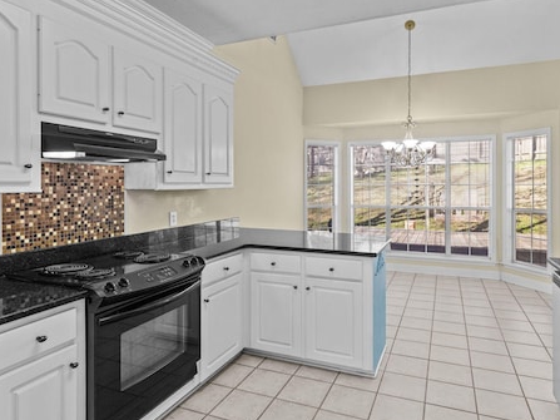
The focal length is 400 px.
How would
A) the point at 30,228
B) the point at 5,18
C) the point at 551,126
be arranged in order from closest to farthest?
the point at 5,18 < the point at 30,228 < the point at 551,126

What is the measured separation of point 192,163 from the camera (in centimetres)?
307

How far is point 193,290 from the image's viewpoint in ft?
8.26

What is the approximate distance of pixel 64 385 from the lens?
1791mm

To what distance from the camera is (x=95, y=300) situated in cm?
185

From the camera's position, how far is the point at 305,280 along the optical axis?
117 inches

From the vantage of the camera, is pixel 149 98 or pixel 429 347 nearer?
pixel 149 98

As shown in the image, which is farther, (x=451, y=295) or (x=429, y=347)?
(x=451, y=295)

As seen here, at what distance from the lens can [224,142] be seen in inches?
136

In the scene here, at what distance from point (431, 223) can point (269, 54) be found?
3.55m

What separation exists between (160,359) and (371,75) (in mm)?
4787

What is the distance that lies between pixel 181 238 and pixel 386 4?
2.40m

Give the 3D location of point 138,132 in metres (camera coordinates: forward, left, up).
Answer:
(2.56, 0.89, 0.50)

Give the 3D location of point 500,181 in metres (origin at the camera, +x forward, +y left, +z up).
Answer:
(5.56, -3.22, 0.42)

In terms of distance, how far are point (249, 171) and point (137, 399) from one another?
9.42 feet

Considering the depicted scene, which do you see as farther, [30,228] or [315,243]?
[315,243]

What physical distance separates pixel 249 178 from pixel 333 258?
2.01m

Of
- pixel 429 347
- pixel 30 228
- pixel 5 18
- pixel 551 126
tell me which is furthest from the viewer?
pixel 551 126

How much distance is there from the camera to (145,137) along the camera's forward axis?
8.61 ft

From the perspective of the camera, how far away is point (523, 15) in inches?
170

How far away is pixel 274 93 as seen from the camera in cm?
516

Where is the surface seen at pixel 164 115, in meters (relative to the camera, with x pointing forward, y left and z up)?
(2.77, 0.79, 0.65)

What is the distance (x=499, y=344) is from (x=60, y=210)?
3.55 metres
